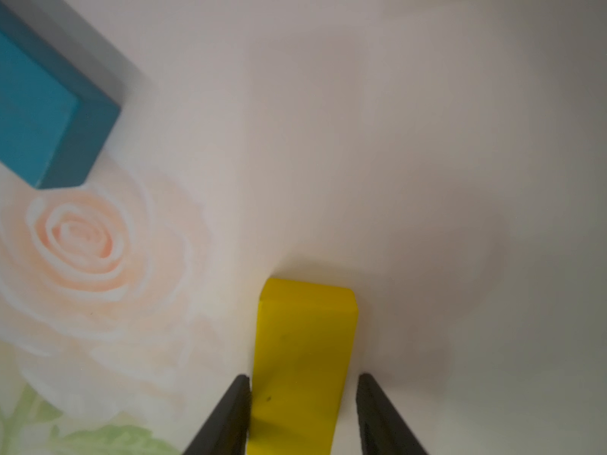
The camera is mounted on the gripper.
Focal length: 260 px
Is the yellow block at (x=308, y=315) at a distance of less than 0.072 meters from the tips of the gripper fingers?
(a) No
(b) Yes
(b)
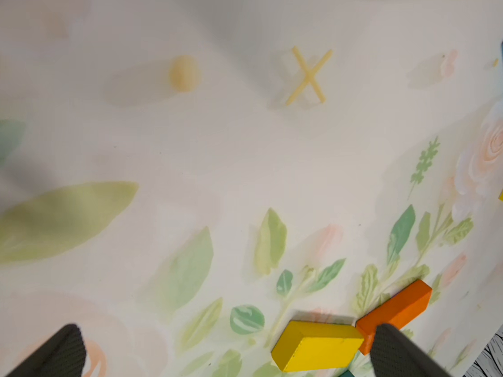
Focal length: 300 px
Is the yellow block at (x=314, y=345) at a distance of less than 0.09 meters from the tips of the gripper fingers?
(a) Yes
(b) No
(b)
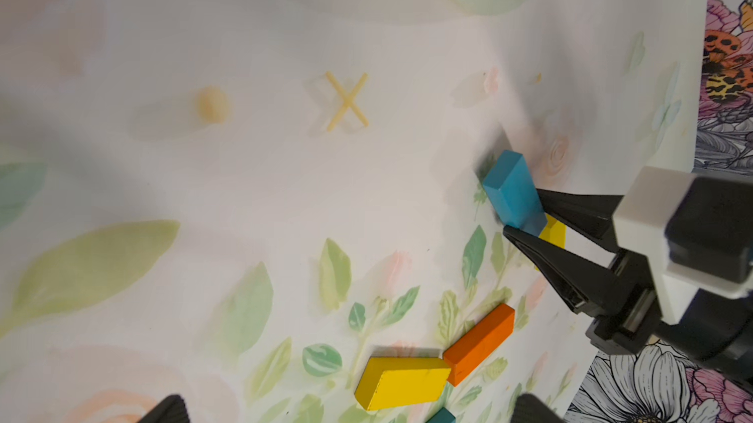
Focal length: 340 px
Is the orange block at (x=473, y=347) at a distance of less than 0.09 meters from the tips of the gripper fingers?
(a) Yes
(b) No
(b)
